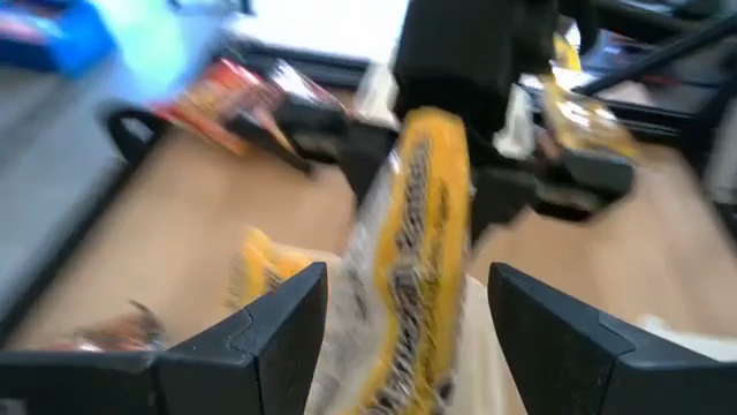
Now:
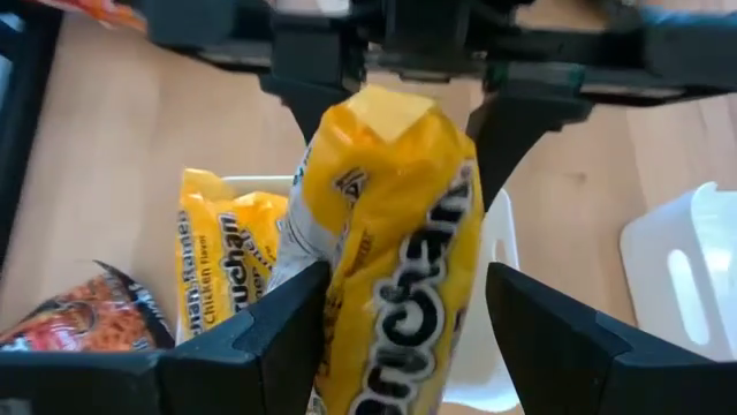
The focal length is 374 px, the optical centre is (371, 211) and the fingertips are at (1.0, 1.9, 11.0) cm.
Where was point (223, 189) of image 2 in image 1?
[272, 253]
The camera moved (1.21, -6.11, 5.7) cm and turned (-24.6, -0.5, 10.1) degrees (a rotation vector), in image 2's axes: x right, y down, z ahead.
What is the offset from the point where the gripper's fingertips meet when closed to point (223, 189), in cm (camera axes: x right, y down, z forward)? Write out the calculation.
In image 1: (272, 253)
Lens distortion: small
Corrected for the turn = (272, 253) rotated by (24.6, 0.5, -10.1) degrees = (267, 107)
Shift in y = 107 − 189 = -82 px
Pixels from centre = 107 − 211 = -104 px
Depth = (focal length × move down − pixels from centre × move ahead) / shift = (374 × (-6.11) − (-104) × 5.7) / (-82) = (-2285.14 − (-592.8)) / (-82) = -1692.34 / (-82) = 20.6 cm
Right of the camera = (x − centre x) × depth / focal length = (223 − 371) × 20.6 / 374 = -8.2 cm
Down from the camera = (y − centre y) × depth / focal length = (189 − 211) × 20.6 / 374 = -1.2 cm
Offset = (right, down, depth) − fingertips = (-8.2, -1.2, 20.6) − (1.0, 1.9, 11.0) = (-9.2, -3.1, 9.6) cm
Between the fingers? no
